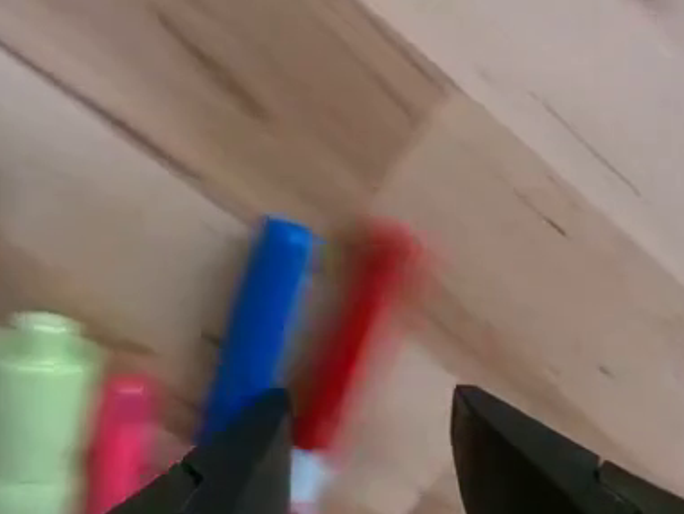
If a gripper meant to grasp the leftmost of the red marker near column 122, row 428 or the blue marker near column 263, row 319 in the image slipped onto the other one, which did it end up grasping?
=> The blue marker.
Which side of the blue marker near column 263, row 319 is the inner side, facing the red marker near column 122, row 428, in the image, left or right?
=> Left.
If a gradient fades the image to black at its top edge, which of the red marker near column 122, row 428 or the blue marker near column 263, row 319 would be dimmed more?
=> The blue marker.
